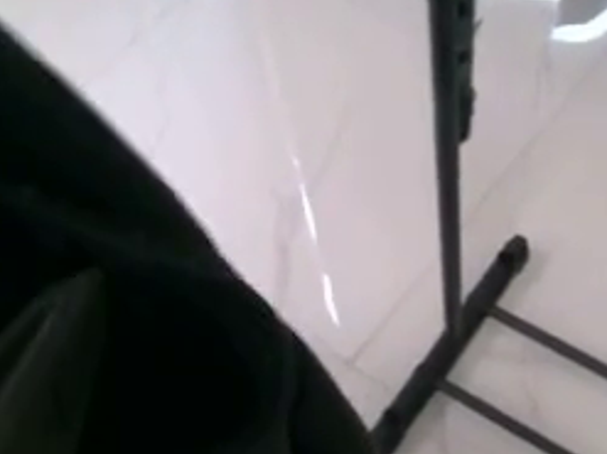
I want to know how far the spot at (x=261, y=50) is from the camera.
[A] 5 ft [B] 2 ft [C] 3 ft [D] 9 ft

[A] 5 ft

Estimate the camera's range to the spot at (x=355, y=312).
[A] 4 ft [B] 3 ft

[A] 4 ft

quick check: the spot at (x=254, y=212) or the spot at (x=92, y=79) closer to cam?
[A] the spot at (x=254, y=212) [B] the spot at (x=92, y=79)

[A] the spot at (x=254, y=212)

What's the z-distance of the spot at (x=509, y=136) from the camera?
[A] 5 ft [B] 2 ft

[A] 5 ft

